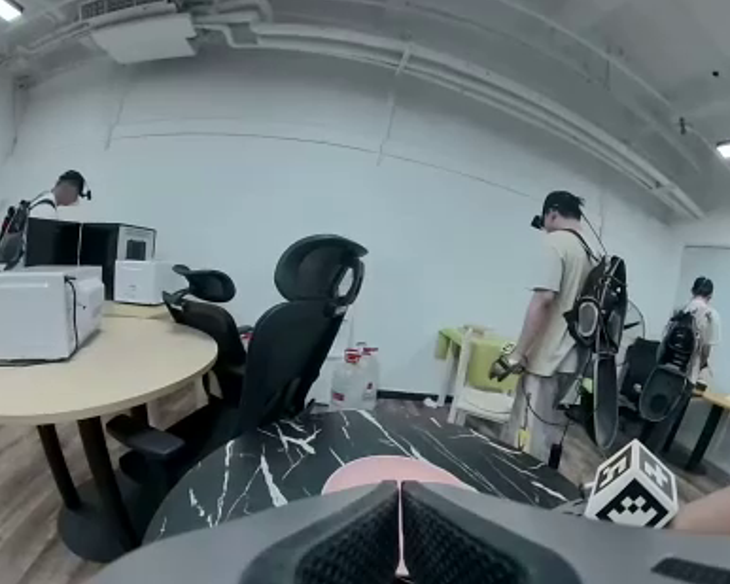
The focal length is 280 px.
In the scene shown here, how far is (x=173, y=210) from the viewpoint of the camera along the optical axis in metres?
2.257

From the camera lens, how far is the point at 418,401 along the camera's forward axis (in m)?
2.419

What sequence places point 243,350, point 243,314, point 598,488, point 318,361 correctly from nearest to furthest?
point 598,488 → point 318,361 → point 243,350 → point 243,314

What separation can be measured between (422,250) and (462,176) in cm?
76.1

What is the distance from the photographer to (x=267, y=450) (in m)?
0.491

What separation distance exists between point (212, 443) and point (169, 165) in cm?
245.4

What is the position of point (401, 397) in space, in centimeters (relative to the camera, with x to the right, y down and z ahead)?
(32.2, 94.0, 240.2)

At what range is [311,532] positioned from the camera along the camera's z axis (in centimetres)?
5.7

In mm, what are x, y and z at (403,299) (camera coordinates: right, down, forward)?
(323, 60, 2386)

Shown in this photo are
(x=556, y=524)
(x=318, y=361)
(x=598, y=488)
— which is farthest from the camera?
(x=318, y=361)

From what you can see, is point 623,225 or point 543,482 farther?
point 623,225

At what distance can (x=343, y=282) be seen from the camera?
73.7cm

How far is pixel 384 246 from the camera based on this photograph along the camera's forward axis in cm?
236.4

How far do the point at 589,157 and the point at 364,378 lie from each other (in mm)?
3235

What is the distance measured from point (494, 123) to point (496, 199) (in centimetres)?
75.0

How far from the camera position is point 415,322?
2401 millimetres

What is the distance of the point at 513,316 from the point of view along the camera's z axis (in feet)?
8.105

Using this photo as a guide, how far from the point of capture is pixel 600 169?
8.215ft

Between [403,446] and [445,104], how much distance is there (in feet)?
9.191

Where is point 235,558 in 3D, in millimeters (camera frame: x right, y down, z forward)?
(-32, 58, 45)

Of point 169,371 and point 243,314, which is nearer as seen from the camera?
point 169,371

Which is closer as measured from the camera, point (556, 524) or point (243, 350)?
point (556, 524)

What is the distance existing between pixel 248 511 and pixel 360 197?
90.37 inches
